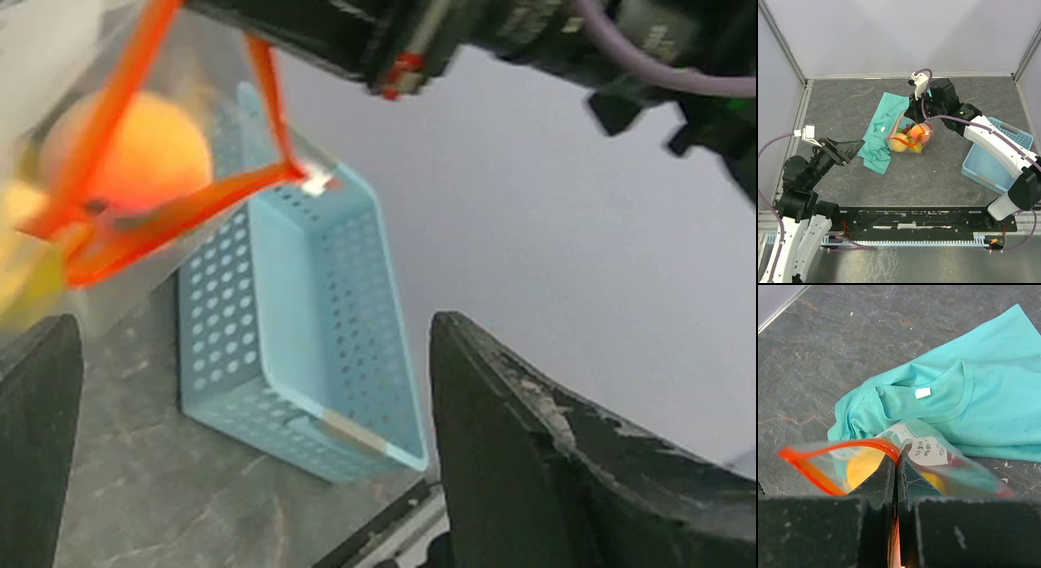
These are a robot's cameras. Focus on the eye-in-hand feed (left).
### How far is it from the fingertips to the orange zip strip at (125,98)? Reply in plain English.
Approximately 6.5 inches.

